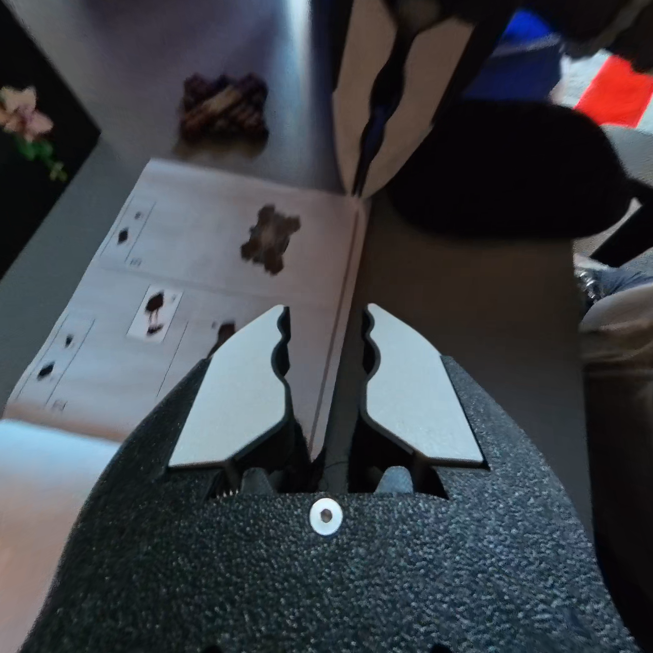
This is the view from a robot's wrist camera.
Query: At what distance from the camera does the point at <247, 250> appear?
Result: 7.6 inches
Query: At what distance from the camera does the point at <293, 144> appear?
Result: 8.9 inches
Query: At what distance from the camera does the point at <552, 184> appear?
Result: 7.9 inches
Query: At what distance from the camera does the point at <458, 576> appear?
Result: 1.7 inches
